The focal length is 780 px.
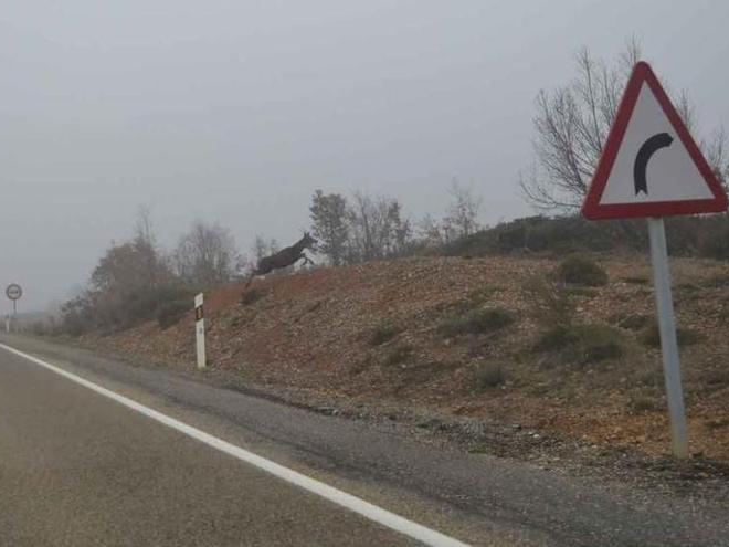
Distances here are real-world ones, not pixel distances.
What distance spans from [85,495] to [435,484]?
2.42 metres

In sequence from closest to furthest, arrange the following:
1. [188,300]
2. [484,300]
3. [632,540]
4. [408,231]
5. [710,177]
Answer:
[632,540]
[710,177]
[484,300]
[188,300]
[408,231]

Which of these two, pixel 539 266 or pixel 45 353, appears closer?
pixel 539 266

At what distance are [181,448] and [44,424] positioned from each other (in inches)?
92.0

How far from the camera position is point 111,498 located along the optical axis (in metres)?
5.27

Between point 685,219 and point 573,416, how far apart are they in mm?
14663

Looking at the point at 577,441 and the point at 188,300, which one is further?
the point at 188,300

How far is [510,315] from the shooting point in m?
13.0

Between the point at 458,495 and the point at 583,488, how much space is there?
0.87m

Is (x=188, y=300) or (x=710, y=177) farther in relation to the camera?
(x=188, y=300)

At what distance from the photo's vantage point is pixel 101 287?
4454cm

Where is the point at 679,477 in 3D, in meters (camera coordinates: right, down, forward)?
(2.16, 1.40, 5.40)

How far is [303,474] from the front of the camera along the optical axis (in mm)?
5775

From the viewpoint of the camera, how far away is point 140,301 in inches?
1196

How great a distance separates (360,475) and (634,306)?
7.93 m

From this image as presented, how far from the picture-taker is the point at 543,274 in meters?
15.4

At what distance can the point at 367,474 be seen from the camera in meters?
5.76

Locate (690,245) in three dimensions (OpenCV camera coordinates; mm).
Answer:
(8138, -687, 19633)

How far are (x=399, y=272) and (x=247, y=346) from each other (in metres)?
4.03

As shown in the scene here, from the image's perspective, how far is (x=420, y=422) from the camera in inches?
321

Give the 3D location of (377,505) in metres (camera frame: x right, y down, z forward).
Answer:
(0.08, 1.45, 4.89)

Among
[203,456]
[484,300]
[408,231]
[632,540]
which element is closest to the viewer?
[632,540]

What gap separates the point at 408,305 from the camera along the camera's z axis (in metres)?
16.0
